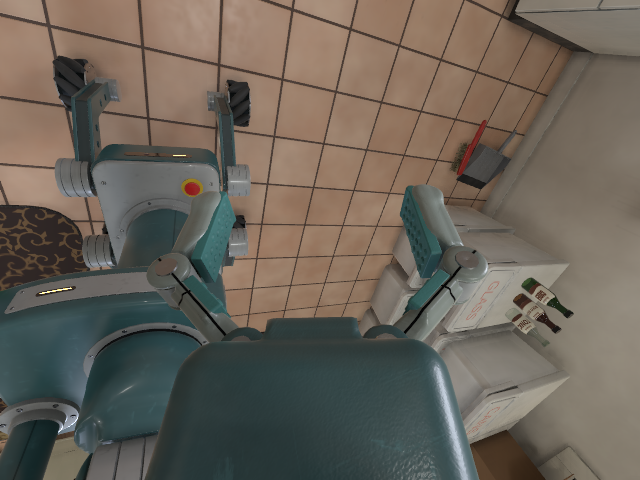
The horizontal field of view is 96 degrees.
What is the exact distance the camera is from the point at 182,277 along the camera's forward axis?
0.087 meters

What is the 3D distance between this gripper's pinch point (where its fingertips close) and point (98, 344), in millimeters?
425

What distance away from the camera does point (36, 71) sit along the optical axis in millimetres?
811

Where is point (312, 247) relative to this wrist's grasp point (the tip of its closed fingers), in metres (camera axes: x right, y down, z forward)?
(-0.039, 0.056, 1.420)

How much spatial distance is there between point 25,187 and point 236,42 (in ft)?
2.774

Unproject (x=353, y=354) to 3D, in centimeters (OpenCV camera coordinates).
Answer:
(0.7, 2.3, 5.8)

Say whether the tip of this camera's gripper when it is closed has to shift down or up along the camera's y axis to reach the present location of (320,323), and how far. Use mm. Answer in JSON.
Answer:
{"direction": "down", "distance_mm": 35}

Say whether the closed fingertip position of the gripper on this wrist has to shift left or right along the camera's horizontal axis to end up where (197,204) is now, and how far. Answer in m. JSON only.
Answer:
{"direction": "left", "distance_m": 0.044}

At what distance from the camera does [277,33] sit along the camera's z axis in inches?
37.48

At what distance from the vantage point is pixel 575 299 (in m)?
1.405

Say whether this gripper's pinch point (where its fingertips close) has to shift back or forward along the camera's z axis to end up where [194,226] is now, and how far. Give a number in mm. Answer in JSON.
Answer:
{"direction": "back", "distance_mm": 19}

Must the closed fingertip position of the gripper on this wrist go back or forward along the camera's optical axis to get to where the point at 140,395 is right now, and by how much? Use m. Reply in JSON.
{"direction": "forward", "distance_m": 0.222}

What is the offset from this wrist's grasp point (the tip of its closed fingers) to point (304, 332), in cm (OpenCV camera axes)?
(-0.2, 3.7, -5.4)

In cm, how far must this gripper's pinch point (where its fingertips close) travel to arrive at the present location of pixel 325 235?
140.4

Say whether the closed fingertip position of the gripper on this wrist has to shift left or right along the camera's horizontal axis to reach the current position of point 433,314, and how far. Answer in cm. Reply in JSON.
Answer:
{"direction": "right", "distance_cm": 3.2}

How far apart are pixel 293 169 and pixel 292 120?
0.662 feet

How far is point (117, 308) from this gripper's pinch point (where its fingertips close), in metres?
0.369

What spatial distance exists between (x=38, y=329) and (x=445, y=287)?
0.464m

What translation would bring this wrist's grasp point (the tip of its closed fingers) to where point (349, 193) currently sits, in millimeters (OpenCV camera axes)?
(147, -213, 1302)

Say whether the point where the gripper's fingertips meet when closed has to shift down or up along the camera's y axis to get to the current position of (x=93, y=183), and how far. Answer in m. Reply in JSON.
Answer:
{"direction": "up", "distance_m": 0.115}
